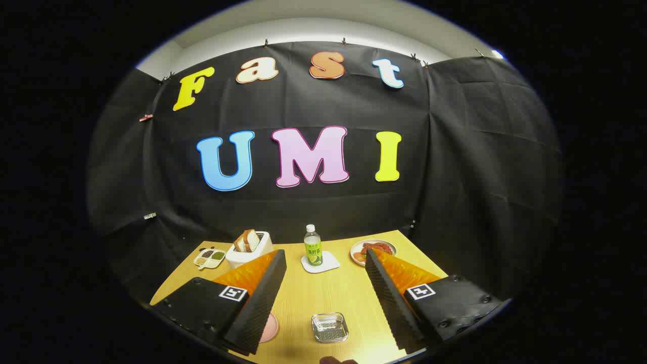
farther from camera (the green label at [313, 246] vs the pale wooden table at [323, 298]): the green label
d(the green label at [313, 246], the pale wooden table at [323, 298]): 21.9 cm
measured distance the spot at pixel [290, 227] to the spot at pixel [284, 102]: 73.6 cm
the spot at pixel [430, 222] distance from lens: 88.7 cm
